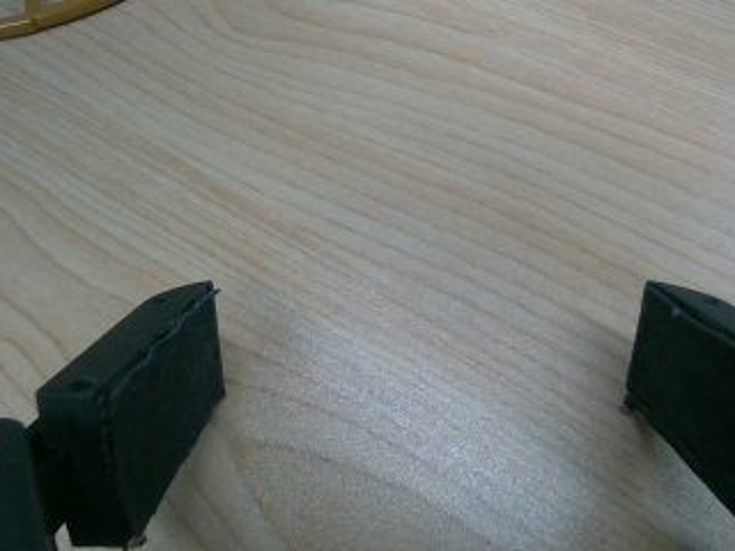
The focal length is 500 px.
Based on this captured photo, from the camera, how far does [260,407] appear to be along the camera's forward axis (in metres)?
0.10

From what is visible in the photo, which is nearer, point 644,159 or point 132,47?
point 644,159

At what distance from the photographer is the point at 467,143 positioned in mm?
130

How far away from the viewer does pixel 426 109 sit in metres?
0.14

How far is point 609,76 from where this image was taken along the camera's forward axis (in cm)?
14.1

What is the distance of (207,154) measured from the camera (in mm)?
131

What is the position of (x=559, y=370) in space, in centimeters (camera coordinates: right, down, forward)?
(3.9, 2.0, 10.1)

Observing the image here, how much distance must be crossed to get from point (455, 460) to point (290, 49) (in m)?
0.12

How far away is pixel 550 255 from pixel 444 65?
0.222 ft

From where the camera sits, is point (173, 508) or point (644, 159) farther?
point (644, 159)

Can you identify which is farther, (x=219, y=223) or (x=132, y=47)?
(x=132, y=47)

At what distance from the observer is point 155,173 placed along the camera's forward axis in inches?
5.05

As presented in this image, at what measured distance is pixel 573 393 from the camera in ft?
0.32

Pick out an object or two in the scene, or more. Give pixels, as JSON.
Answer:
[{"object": "yellow ring", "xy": [8, 24]}]

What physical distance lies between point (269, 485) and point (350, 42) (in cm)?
12.4

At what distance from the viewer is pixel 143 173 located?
0.422ft

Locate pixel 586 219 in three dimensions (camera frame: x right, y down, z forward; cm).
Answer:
(5.3, -1.4, 11.8)

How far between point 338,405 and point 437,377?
0.068ft
